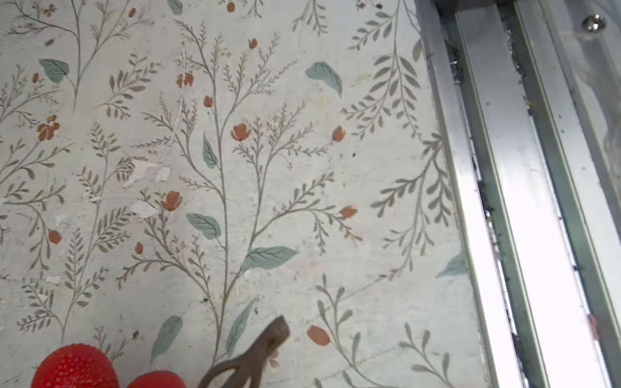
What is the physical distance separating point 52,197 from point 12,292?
61 mm

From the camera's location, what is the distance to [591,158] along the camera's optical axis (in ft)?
0.706

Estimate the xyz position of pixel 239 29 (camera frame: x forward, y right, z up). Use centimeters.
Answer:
(26.1, -5.0, 10.4)

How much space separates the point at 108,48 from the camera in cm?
26.3

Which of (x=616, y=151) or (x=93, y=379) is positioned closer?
(x=93, y=379)

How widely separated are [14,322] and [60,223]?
0.061m

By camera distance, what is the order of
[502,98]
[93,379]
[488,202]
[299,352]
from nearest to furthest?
[93,379] → [299,352] → [488,202] → [502,98]

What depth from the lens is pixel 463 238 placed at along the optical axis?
0.667 ft

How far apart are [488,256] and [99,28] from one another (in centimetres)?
29.2

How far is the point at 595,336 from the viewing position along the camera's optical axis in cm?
18.7

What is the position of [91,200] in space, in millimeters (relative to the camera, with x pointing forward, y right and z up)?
(218, -139, -3)

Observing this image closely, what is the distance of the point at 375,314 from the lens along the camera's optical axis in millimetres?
190

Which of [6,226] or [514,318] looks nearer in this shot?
[514,318]

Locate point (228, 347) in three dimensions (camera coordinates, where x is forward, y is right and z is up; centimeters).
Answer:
(18.5, -4.2, -7.3)

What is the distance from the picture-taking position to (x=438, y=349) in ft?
0.604

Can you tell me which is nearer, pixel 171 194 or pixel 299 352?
pixel 299 352

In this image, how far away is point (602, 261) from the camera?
0.647 ft

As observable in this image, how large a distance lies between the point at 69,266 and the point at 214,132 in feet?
0.386

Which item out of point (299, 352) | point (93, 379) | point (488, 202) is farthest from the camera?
point (488, 202)

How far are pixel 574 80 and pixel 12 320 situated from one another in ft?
1.087

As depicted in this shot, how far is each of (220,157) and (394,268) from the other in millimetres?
112

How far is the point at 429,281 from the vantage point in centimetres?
19.6

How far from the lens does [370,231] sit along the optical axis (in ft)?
0.674
